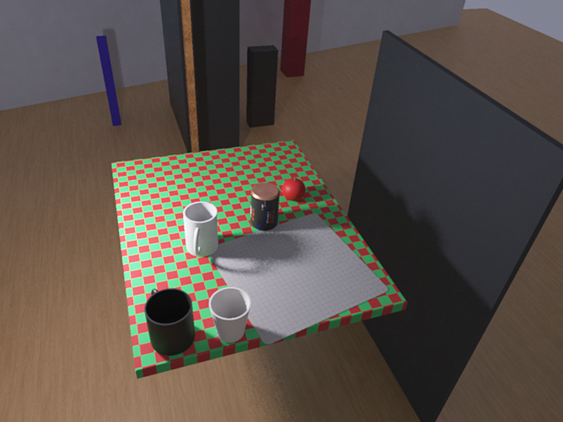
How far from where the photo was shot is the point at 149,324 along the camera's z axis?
34.32 inches

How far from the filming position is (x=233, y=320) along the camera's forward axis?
88.6cm

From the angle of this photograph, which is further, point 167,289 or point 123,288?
point 123,288

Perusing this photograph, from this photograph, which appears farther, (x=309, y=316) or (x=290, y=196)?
(x=290, y=196)

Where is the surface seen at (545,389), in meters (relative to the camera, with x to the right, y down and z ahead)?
(1.018, 0.689, 1.780)

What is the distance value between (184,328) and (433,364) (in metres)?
0.970

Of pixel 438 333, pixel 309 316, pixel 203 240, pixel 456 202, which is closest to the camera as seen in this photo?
pixel 309 316

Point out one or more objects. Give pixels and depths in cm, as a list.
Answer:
- can [264, 206]: 116.4 cm
- cup [229, 308]: 97.1 cm
- mug [200, 230]: 108.0 cm

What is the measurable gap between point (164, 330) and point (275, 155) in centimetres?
79.4

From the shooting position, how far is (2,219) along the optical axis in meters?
2.348

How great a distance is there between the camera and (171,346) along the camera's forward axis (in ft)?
2.942

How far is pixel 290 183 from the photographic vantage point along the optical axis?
50.99 inches

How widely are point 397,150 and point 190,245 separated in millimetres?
765

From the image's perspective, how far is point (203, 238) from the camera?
3.603 feet

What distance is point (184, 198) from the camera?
4.300ft

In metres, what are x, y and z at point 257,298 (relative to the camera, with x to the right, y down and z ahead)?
(-0.055, 0.198, 1.041)

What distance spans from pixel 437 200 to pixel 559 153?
43.3cm

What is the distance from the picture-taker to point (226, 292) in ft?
3.108
